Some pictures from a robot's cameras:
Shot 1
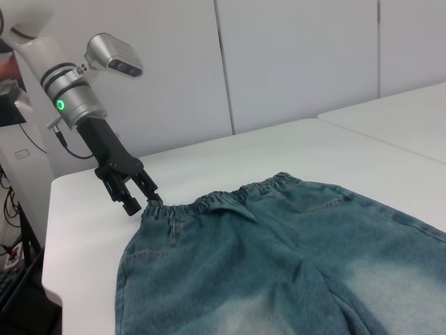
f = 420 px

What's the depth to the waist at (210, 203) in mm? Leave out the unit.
595
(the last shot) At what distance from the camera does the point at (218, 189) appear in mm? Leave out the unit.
672
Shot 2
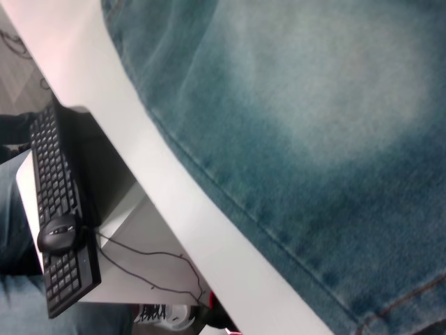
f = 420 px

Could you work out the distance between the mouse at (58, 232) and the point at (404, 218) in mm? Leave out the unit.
671
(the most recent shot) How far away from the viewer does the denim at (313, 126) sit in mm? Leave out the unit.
254
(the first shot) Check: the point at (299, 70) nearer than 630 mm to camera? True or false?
false
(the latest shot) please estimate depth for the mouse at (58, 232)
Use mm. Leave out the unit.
751
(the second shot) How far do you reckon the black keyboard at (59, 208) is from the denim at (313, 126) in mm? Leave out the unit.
644
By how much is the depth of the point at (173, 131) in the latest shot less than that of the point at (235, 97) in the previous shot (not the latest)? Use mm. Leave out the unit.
586
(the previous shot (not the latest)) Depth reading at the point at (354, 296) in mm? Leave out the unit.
391
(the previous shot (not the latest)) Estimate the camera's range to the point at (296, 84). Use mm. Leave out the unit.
946
